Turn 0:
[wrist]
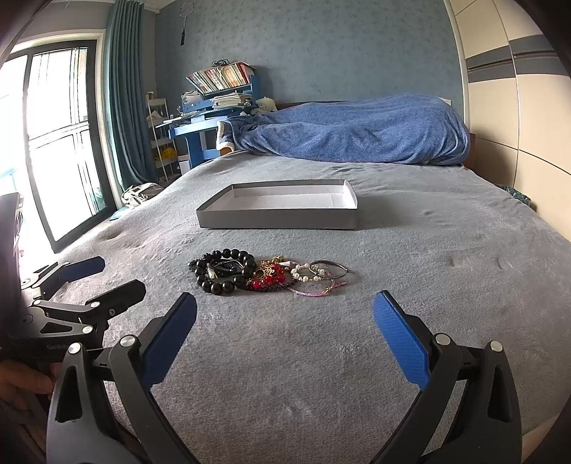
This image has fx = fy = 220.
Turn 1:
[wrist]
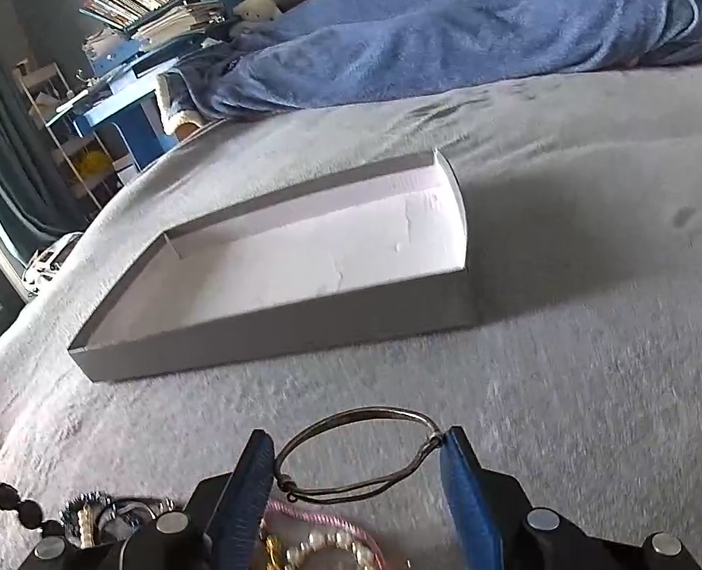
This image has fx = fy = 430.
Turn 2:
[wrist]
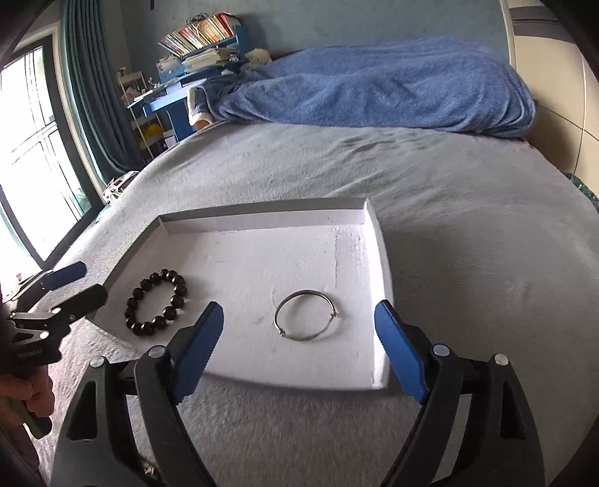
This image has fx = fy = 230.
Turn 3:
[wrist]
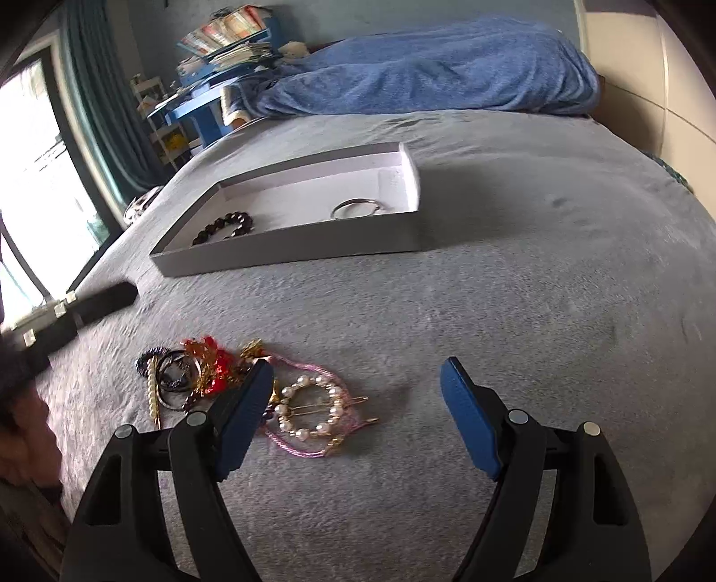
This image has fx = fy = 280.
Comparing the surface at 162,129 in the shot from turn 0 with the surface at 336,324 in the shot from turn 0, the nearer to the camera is the surface at 336,324 in the shot from turn 0.
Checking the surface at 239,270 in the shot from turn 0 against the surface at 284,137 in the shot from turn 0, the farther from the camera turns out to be the surface at 284,137 in the shot from turn 0.
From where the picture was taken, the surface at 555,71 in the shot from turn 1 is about 28.2 inches away.
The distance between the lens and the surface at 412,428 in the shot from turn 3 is 4.9 inches.
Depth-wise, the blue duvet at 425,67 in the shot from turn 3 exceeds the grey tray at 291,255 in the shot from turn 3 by 16.3 inches.
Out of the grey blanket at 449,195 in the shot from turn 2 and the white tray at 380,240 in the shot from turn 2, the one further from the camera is the grey blanket.
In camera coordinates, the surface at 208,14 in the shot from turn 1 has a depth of 46.9 inches.
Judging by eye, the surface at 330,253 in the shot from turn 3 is 8.9 inches from the camera.
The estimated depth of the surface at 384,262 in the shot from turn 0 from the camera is 10.6 inches.
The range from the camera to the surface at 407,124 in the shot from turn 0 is 33.9 inches.
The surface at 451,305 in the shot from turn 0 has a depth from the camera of 7.0 inches.
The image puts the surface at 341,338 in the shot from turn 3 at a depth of 6.9 inches.
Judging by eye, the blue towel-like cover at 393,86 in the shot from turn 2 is 23.2 inches from the camera.
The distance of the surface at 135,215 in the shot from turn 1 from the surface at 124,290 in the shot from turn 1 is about 13.9 inches.
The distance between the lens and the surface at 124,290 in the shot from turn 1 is 14.0 inches.
